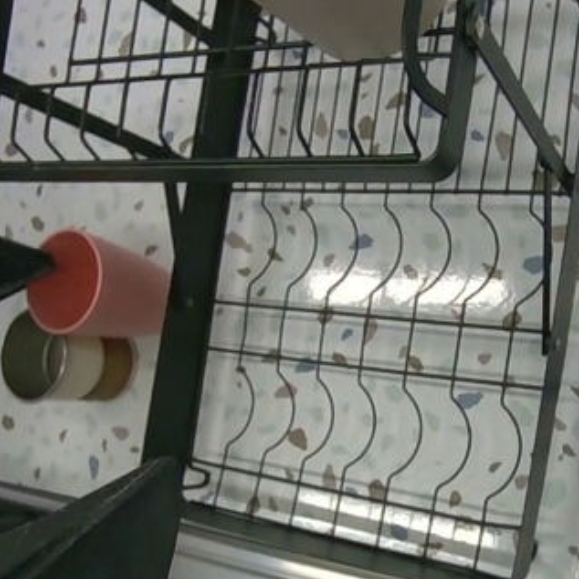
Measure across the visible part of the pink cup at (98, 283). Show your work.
True span ≈ 6.9 cm
Opposite edges: (95, 334), (102, 239)
Span in the image = √((102 - 95)² + (334 - 239)²) = 95 px
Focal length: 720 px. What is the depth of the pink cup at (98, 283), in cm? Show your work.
Distance = focal length × true span / span in the image = 720 × 6.9 / 95 = 52.3 cm
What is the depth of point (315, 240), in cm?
55.5
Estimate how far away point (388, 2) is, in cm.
26.9
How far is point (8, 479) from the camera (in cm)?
69.2
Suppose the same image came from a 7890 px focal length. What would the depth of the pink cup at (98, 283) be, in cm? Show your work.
Distance = focal length × true span / span in the image = 7890 × 6.9 / 95 = 573.1 cm
